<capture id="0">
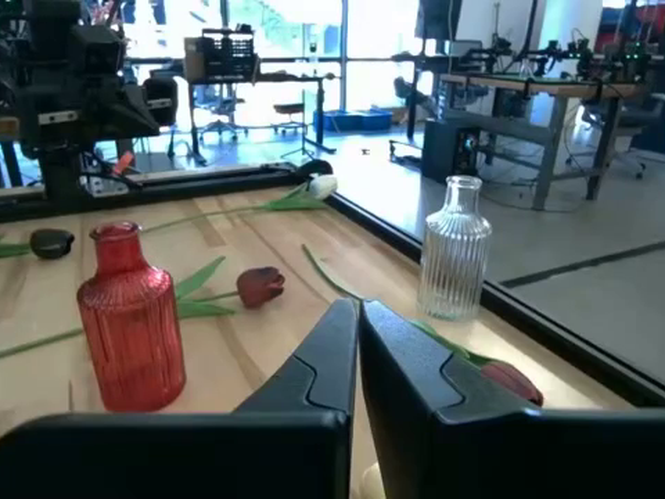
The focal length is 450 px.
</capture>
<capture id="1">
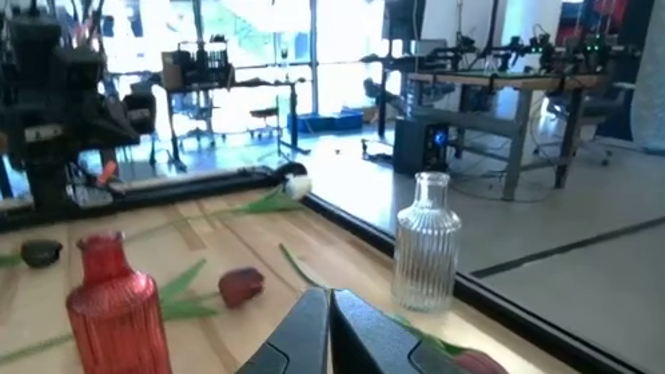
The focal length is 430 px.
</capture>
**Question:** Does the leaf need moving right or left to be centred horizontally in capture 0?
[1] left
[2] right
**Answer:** [2]

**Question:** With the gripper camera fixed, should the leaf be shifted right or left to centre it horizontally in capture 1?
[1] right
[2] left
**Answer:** [1]

